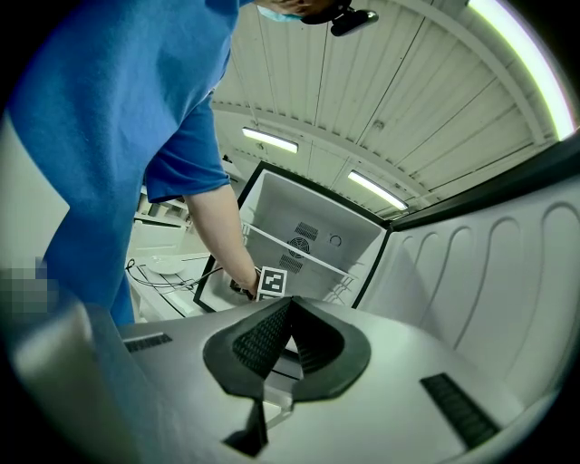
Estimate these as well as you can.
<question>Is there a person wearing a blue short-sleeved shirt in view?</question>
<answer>Yes, a person in a blue short-sleeved shirt is on the left.</answer>
<question>dist pixel <343, 191> to the fridge seen at <308, 230>? Answer in cm.</question>
<answer>345.0</answer>
<question>I need to know: is pixel <206, 256> over 40 cm from the camera? Return a boolean.</question>
<answer>True</answer>
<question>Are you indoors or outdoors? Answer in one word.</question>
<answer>Indoors</answer>
<question>I need to know which is nearer the camera, the fridge seen at <308, 230> or pixel <166, 236>.</question>
<answer>fridge seen at <308, 230></answer>
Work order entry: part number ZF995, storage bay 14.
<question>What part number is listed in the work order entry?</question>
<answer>The part number listed is ZF995.</answer>
<question>Pixel <357, 291> is how far from the camera? Answer in cm.</question>
<answer>31.4</answer>
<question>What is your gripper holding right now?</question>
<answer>My gripper doesn't appear to be holding anything.</answer>
